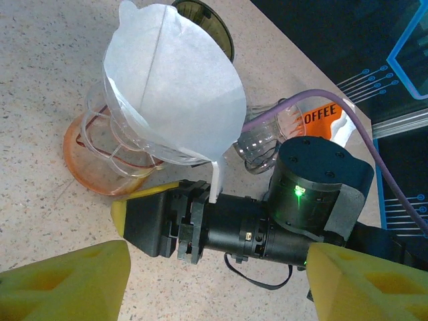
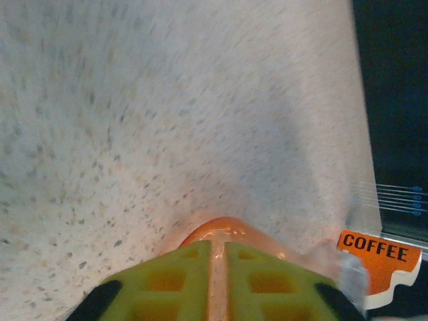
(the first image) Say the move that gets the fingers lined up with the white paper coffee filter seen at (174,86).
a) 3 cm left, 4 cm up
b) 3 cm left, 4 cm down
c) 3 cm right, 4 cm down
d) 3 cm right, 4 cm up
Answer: a
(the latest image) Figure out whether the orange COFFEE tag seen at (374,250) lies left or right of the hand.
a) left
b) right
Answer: b
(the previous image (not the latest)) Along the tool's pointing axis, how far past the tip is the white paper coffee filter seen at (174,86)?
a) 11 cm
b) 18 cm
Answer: a
